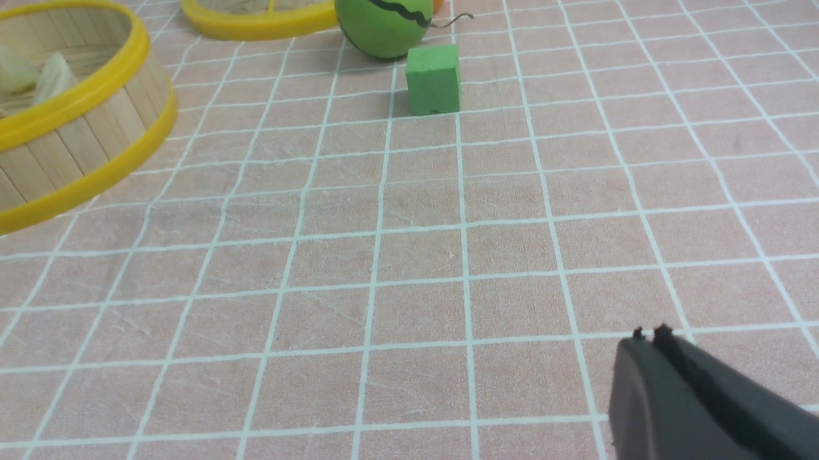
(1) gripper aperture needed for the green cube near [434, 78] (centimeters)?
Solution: It measures about 3.5 centimeters.
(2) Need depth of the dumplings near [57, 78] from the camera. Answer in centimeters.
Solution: Estimated at 40.9 centimeters.
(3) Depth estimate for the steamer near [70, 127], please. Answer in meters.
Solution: Its depth is about 0.359 meters.
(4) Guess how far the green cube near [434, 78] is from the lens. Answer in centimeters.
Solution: 39.0 centimeters from the camera.
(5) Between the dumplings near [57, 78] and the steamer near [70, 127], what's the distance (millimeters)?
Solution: My estimate is 77 millimeters.
